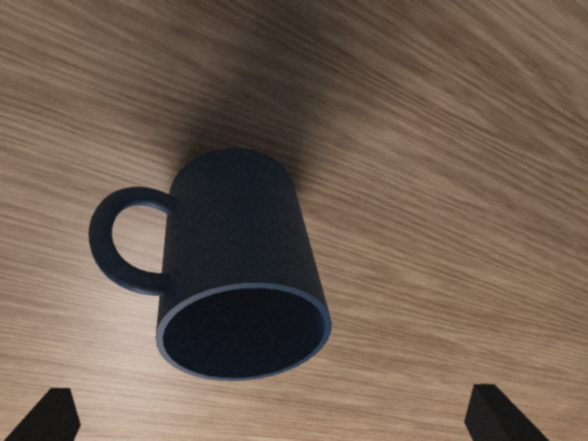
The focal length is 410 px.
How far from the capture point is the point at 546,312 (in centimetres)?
40.2

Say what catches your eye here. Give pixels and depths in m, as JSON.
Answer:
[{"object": "mug", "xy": [220, 250], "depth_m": 0.167}]

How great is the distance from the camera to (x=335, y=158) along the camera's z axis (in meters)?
0.241

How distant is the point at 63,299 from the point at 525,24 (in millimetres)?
326

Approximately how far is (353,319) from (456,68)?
21.9 cm

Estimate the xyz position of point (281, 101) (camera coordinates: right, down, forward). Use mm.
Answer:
(-7, -61, 210)

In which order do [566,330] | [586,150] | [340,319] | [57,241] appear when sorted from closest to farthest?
[57,241], [586,150], [340,319], [566,330]

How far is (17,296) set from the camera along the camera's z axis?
273 millimetres

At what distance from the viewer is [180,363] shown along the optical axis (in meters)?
0.189

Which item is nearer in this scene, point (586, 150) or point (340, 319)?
point (586, 150)

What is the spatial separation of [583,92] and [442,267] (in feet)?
0.479

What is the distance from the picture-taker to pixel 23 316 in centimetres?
28.9

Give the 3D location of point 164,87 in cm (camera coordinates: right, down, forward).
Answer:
(-6.3, -6.5, 19.4)

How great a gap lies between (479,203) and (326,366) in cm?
21.9

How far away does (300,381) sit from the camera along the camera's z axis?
1.394 feet

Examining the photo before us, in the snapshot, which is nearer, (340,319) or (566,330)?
(340,319)

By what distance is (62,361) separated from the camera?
13.20 inches

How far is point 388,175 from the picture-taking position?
25.7cm
